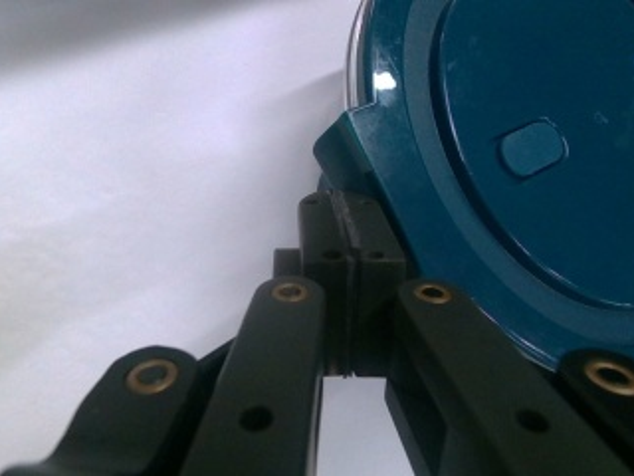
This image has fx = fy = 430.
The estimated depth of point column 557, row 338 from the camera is 10 centimeters.
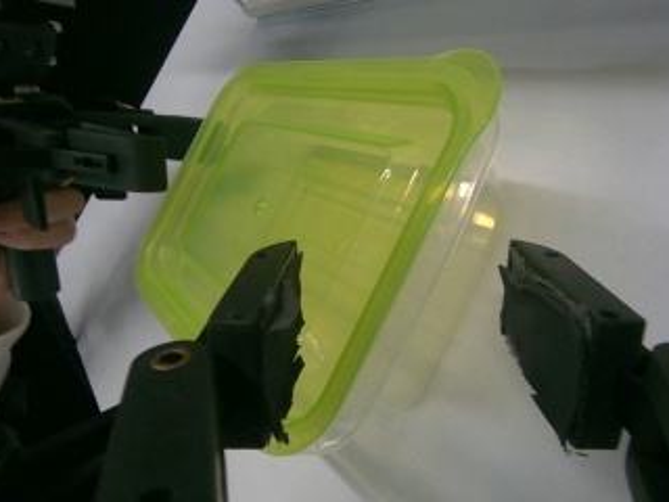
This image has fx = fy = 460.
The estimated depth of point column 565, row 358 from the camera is 7 centimeters.
